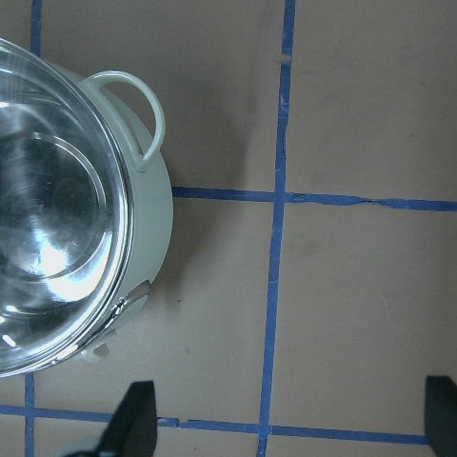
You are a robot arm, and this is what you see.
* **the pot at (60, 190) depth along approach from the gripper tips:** 0.24m
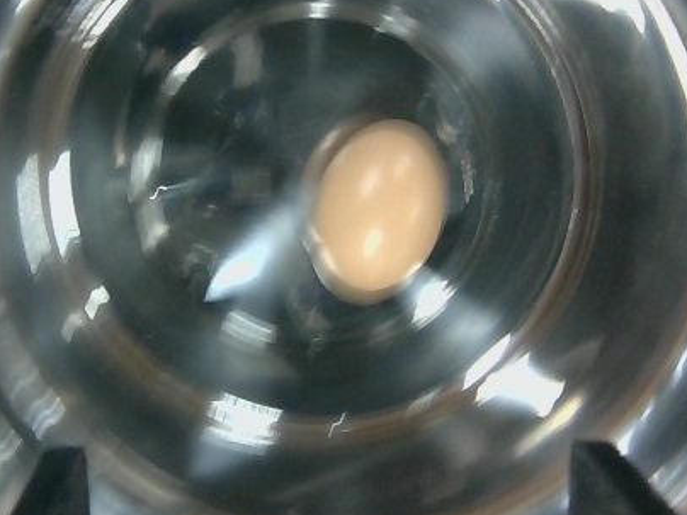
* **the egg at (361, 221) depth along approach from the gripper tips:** 0.14m
